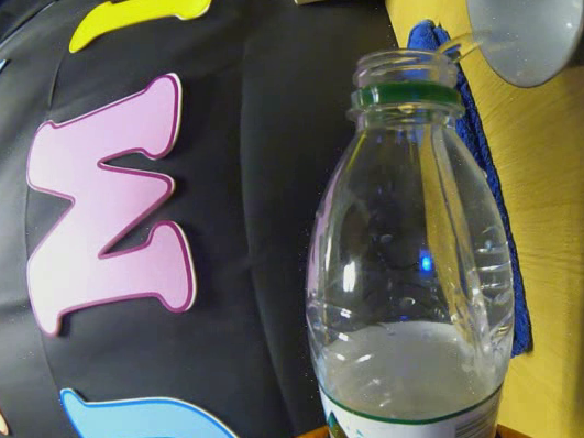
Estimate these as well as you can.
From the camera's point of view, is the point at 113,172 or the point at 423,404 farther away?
The point at 113,172.

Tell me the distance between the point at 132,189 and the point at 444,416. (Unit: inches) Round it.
18 in.

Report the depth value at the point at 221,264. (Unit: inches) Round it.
16 in.

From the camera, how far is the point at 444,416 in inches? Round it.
3 in.

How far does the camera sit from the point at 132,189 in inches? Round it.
17 in.

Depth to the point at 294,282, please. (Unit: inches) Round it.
16 in.

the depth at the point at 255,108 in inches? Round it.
18 in.

